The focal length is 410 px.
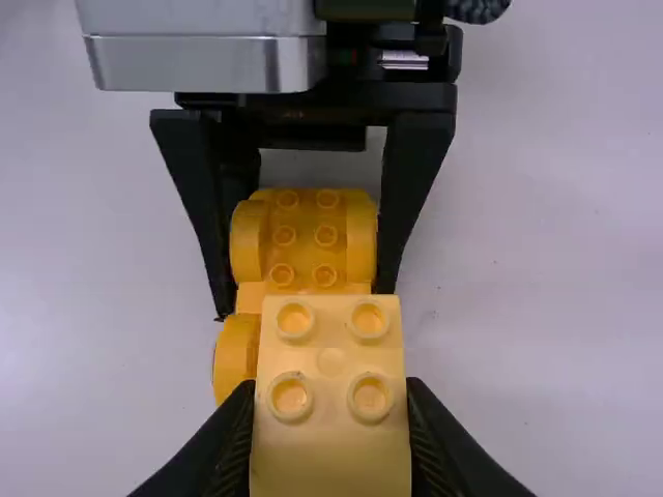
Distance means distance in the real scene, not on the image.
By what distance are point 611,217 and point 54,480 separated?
25.8 cm

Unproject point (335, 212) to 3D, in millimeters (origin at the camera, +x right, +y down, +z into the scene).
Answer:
(1, -16, 162)

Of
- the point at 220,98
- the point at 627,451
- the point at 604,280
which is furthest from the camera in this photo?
the point at 604,280

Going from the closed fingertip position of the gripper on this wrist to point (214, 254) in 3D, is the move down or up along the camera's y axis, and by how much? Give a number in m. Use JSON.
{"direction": "up", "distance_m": 0.035}

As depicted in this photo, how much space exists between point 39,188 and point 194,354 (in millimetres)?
126

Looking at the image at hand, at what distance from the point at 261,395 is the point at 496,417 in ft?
0.354

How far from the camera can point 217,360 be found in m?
0.136

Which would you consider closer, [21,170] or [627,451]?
[627,451]

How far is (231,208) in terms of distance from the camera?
16.3 centimetres

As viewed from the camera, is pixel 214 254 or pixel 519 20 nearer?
pixel 214 254

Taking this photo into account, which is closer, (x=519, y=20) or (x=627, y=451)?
(x=627, y=451)

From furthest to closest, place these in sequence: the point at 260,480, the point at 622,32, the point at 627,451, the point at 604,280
the point at 622,32 → the point at 604,280 → the point at 627,451 → the point at 260,480

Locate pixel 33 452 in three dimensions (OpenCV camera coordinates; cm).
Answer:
(-11.5, 7.7, 15.5)

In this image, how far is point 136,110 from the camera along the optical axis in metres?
0.228

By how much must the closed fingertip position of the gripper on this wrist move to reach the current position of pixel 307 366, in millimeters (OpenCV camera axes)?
(-6, -10, -6)

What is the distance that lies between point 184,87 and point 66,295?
14.2cm

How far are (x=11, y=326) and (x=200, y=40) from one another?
0.170 metres

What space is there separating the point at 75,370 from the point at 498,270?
186 mm

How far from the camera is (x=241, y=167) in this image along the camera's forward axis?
0.167 meters

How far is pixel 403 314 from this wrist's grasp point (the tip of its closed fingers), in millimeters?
83

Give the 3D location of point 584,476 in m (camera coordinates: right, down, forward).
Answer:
(0.091, 0.080, 0.145)

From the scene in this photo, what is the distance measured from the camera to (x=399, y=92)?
0.404 ft

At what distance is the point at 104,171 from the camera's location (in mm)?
211

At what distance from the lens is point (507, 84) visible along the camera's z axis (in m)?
0.226

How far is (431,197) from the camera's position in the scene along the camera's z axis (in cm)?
19.6

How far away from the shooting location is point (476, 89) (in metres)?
0.225

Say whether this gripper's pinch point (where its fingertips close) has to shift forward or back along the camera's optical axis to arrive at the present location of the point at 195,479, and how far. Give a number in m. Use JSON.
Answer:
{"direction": "back", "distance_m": 0.040}
